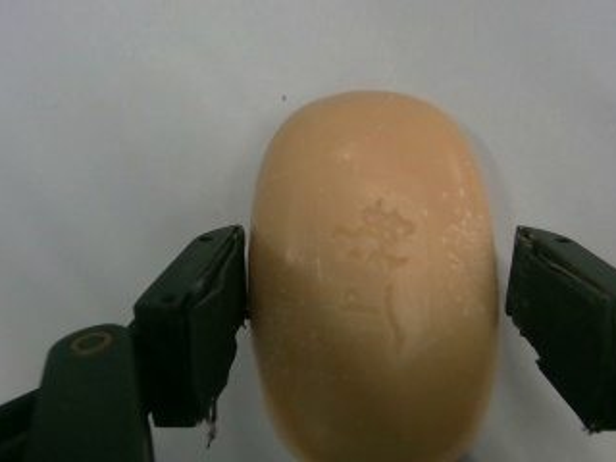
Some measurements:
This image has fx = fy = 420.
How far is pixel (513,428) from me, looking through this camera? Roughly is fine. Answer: approximately 11 centimetres
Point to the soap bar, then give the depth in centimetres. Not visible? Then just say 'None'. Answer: (372,280), 7 centimetres
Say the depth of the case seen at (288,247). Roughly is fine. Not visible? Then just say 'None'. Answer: None
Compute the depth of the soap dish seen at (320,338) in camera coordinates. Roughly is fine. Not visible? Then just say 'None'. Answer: None
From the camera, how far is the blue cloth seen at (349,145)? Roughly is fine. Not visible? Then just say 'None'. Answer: None
